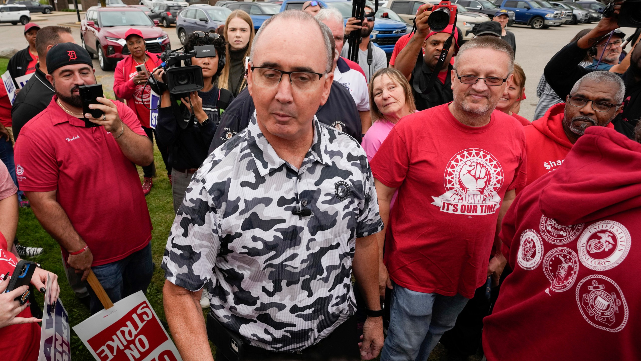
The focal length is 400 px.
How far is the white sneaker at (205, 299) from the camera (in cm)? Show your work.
Edges: (204, 288), (207, 308)
True size across the line of sight ≈ 17.7 cm
Size in the image = √((207 - 204)² + (308 - 288)²) = 20 px
Depth = focal length · true size / size in the image = 400 · 17.7 / 20 = 354.0 cm
